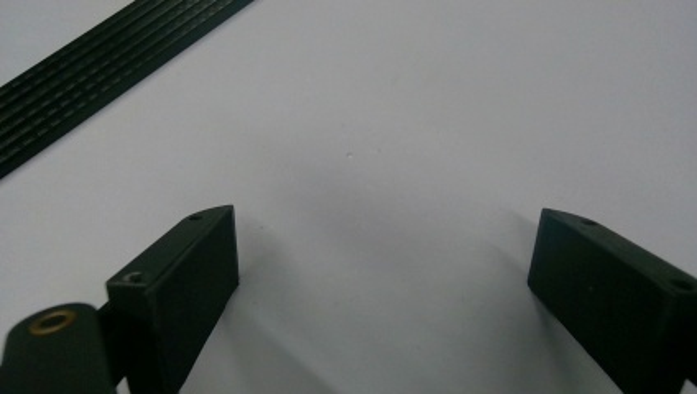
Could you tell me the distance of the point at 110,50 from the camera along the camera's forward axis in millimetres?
140

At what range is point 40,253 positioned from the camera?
107mm

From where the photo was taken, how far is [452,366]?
94 millimetres

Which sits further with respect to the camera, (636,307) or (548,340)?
(548,340)

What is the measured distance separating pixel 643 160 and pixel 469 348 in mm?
93

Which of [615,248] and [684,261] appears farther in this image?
[684,261]

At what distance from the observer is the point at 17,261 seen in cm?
10.6

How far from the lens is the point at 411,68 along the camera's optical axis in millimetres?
143

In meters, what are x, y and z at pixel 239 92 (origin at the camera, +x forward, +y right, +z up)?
(0.136, -0.041, 0.040)

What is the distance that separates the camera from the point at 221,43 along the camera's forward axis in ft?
0.49

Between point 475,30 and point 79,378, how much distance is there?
6.65 inches

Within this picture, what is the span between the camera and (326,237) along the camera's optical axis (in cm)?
11.0

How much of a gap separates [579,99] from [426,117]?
61mm

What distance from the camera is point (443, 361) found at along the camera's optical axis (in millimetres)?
95

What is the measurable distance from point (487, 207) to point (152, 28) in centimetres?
14.9

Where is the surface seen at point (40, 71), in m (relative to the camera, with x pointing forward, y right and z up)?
(0.134, -0.116, 0.048)

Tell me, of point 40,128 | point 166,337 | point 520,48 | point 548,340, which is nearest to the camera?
point 166,337
